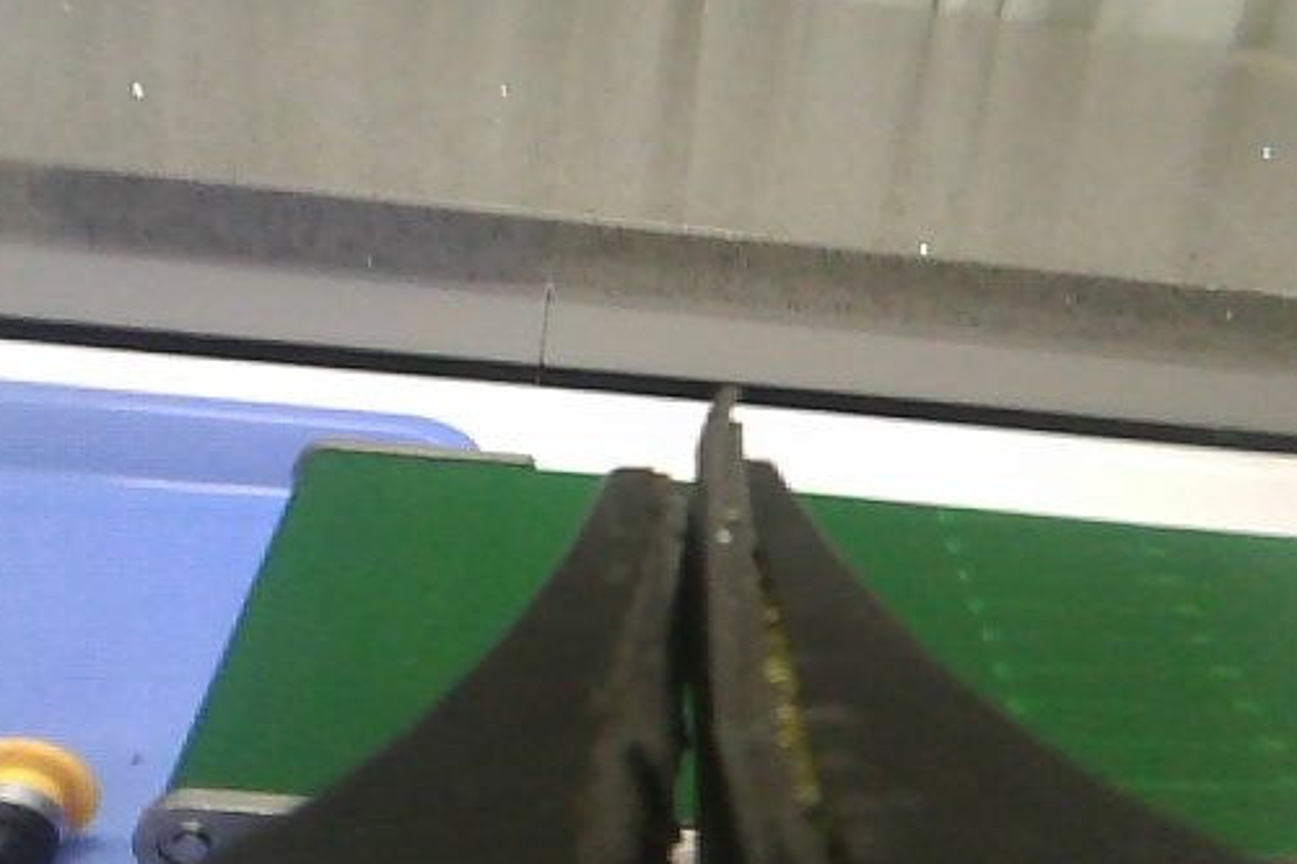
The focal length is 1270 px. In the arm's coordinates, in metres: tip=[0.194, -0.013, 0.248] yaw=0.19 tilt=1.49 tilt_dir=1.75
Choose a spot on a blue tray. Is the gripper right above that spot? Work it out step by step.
Blue tray: pixel (60, 540)
Spot straight below the gripper: below the picture
Gap right in the picture ≈ -0.186 m
Gap up in the picture ≈ 0.289 m
Picture right, in the arm's axes = (cos(yaw), sin(yaw)) = (cos(0.19), sin(0.19)) = (0.982, 0.189)
Picture up, in the arm's axes = (-sin(yaw), cos(yaw)) = (-0.189, 0.982)
Move = gap right × picture right + gap up × picture up = -0.186 × (0.982, 0.189) + 0.289 × (-0.189, 0.982) = (-0.237, 0.249) m
Target = tip + move = (0.194, -0.013) + (-0.237, 0.249) = (-0.043, 0.236) m
Distance to move = √((-0.237)² + 0.249²) = 0.344 m
Lined up (within 0.02 m)? 0.344 ≥ 0.02, so no
